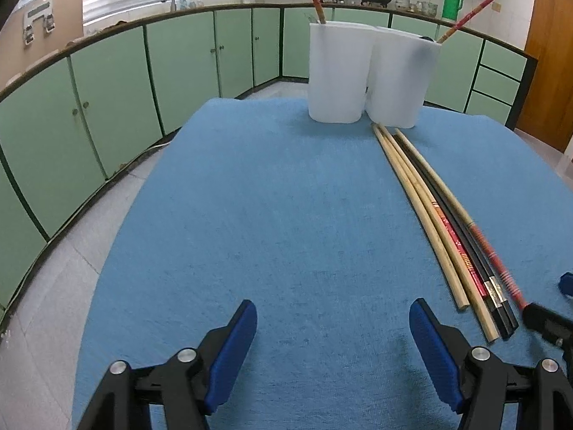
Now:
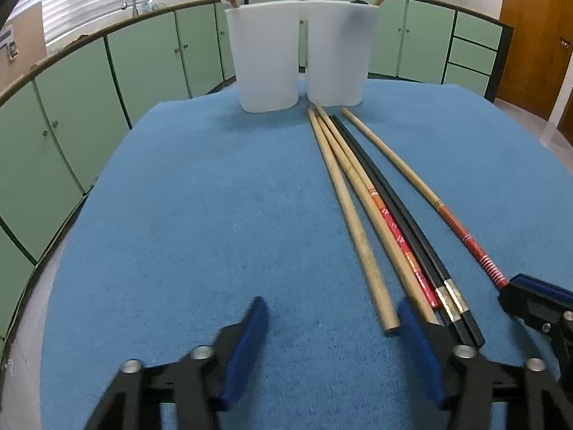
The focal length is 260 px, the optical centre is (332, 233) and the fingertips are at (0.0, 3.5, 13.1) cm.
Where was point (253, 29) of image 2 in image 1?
[333, 47]
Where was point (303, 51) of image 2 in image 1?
[371, 73]
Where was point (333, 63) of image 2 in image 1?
[397, 88]
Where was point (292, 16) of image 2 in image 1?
[369, 41]
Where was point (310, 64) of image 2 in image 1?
[374, 86]
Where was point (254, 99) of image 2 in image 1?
[323, 110]
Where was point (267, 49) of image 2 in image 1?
[344, 68]
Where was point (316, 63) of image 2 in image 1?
[381, 86]
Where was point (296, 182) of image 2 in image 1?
[359, 191]
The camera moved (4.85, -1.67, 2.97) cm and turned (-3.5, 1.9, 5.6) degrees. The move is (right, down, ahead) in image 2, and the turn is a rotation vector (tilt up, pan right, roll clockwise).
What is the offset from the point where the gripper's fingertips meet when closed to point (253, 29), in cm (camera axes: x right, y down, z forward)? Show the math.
In image 1: (333, 47)
Lens distortion: too large to triangulate
Depth ~ 17.5 cm
Right of the camera ~ -7.3 cm
Down from the camera ~ -18.7 cm
From the fingertips = (right, down, depth) - fingertips = (-7.3, -18.7, 17.5) - (0.0, 3.5, 13.1) = (-7.3, -22.2, 4.4) cm
Between the fingers? no
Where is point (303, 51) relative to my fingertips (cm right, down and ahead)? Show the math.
In image 1: (371, 73)
Lens distortion: too large to triangulate
Depth ~ 21.9 cm
Right of the camera ~ -3.0 cm
Down from the camera ~ -18.8 cm
From the fingertips = (right, down, depth) - fingertips = (-3.0, -18.8, 21.9) - (0.0, 3.5, 13.1) = (-3.0, -22.3, 8.8) cm
Between the fingers? no
